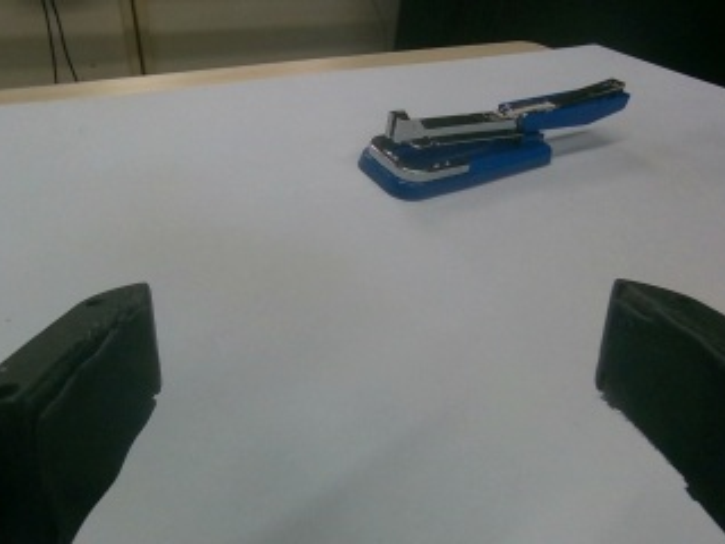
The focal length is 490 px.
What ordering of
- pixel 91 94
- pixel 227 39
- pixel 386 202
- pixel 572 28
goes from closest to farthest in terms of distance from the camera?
pixel 386 202, pixel 91 94, pixel 572 28, pixel 227 39

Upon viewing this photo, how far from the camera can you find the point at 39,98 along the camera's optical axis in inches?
15.50

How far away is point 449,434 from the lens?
0.572 feet

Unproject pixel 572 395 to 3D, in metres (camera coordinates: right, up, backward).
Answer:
(0.080, -0.048, -0.195)

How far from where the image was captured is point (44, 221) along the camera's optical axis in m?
0.237

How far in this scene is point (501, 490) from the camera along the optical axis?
0.526ft

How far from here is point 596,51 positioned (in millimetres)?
599

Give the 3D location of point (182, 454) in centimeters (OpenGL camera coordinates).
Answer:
(-5.8, -5.9, -15.5)

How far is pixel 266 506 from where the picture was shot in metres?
0.146

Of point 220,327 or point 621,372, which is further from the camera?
point 220,327

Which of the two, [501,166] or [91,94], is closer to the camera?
[501,166]

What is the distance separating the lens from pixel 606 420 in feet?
0.615

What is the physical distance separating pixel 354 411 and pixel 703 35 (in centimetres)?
102.3

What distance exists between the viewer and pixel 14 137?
0.971 feet

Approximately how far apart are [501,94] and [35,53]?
4.038 feet

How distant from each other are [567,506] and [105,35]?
1.507 m

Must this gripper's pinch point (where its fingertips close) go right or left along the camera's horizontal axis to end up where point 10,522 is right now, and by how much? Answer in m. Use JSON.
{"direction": "left", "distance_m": 0.045}

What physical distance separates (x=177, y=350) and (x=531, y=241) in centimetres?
19.1

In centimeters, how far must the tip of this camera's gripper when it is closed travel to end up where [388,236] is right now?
15.0

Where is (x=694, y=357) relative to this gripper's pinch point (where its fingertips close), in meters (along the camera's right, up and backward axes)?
(0.047, -0.005, 0.039)

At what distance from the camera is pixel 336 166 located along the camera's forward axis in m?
0.314

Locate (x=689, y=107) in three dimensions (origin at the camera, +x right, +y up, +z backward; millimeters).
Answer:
(304, 153, -478)

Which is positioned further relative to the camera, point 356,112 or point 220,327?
point 356,112

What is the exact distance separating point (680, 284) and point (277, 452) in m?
0.219

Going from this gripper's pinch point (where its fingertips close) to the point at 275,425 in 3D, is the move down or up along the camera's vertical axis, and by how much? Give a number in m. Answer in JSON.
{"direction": "down", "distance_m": 0.045}

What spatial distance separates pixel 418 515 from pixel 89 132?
303mm

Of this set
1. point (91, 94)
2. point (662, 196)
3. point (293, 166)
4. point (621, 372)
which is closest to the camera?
point (621, 372)
